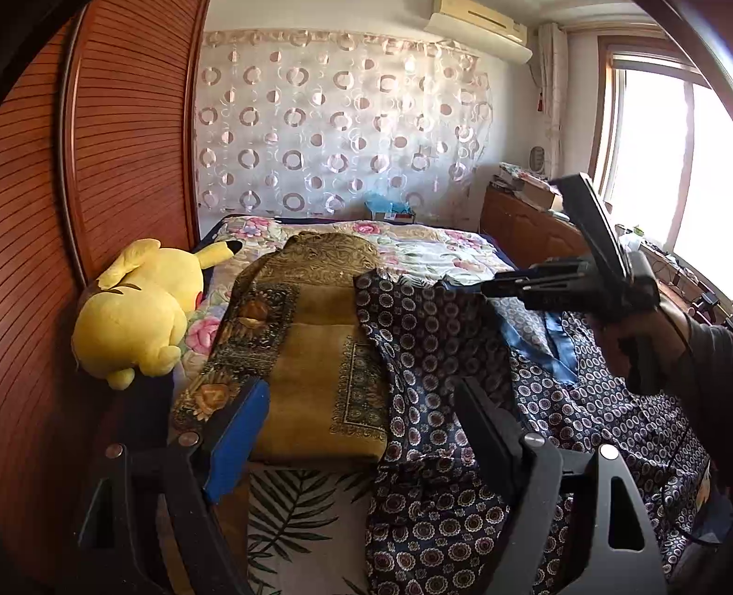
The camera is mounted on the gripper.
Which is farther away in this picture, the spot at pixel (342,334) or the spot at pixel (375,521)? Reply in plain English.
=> Given the spot at pixel (342,334) and the spot at pixel (375,521), the farther one from the lens is the spot at pixel (342,334).
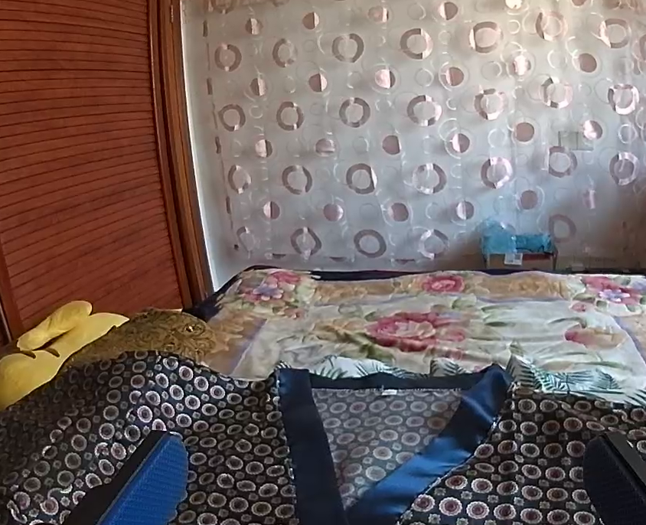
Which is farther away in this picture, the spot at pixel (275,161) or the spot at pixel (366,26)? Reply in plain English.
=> Given the spot at pixel (275,161) and the spot at pixel (366,26), the farther one from the lens is the spot at pixel (275,161).
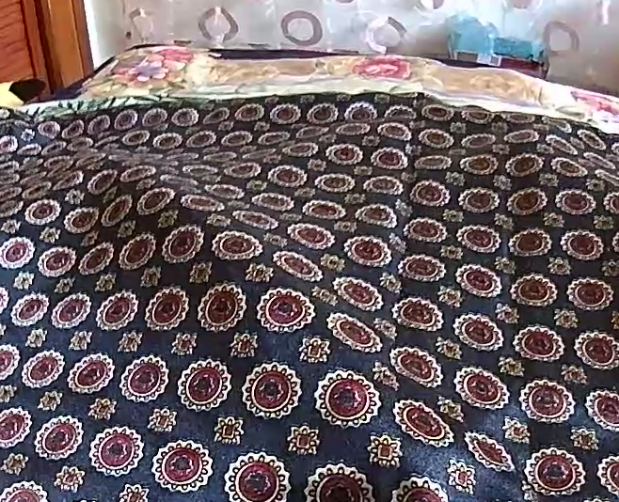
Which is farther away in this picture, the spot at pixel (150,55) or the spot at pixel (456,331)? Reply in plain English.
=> Given the spot at pixel (150,55) and the spot at pixel (456,331), the farther one from the lens is the spot at pixel (150,55).
